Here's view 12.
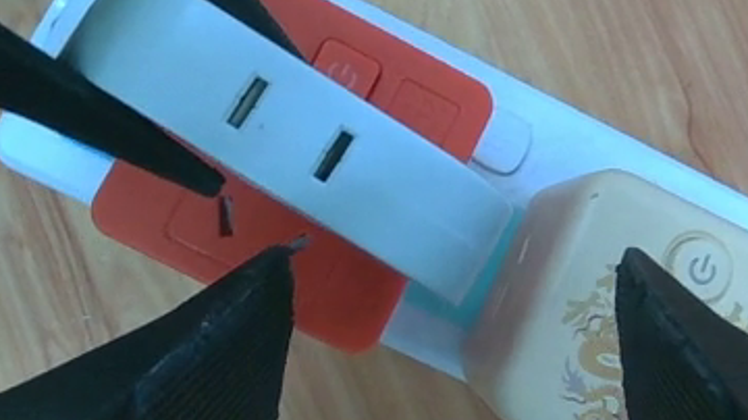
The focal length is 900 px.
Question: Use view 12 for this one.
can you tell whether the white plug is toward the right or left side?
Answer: left

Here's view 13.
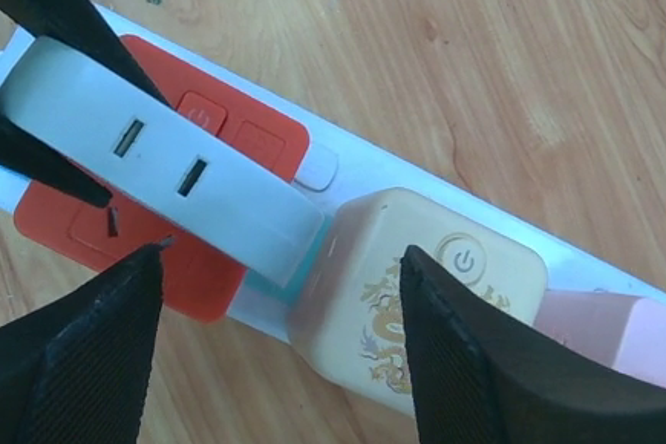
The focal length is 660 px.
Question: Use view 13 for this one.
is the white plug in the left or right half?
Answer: left

